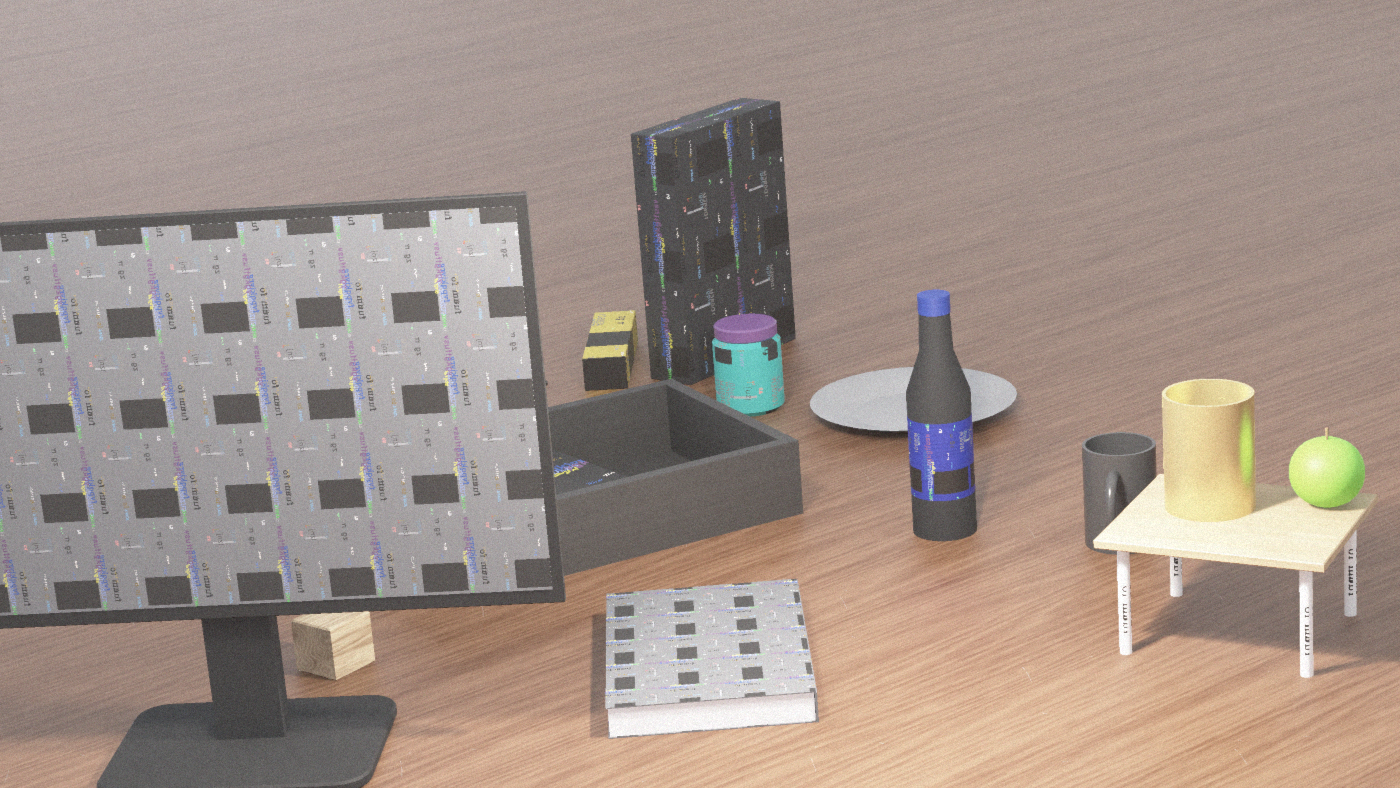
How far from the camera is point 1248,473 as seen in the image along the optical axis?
2.289m

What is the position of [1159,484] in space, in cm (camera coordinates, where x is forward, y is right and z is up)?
(238.4, 39.5, -7.8)

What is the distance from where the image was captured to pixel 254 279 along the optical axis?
83.35 inches

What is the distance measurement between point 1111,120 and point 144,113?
1.721 meters

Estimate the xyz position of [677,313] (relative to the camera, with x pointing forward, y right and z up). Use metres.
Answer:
(3.085, -0.025, 0.090)

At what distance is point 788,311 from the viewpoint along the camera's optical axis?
3229 mm

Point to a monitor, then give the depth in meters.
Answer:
[271,449], 2.159 meters

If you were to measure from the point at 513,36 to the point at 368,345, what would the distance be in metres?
3.263

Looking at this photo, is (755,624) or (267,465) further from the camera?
(755,624)

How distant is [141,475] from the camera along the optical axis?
217.2 cm

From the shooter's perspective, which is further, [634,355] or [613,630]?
[634,355]

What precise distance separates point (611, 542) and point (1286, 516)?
0.641m

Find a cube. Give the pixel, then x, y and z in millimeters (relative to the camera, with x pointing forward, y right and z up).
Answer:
(333, 643), at (2363, -312, -213)

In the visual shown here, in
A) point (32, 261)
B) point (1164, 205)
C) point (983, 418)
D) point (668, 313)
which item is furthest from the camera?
point (1164, 205)

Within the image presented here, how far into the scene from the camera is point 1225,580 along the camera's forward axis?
244.1cm

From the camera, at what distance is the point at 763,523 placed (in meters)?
2.663

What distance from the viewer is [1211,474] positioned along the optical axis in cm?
227.6

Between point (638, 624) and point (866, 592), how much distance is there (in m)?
0.227

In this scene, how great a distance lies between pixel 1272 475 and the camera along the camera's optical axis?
2.687 m
